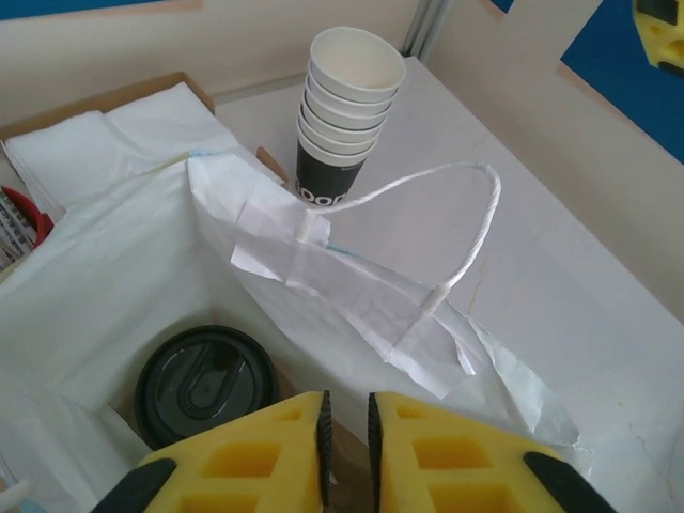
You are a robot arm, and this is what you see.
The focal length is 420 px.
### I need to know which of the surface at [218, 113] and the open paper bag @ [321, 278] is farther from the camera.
The surface at [218, 113], by depth.

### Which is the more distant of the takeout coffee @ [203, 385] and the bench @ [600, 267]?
The bench is the farther one.

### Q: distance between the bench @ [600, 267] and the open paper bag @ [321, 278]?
Straight line: 52.3 centimeters.

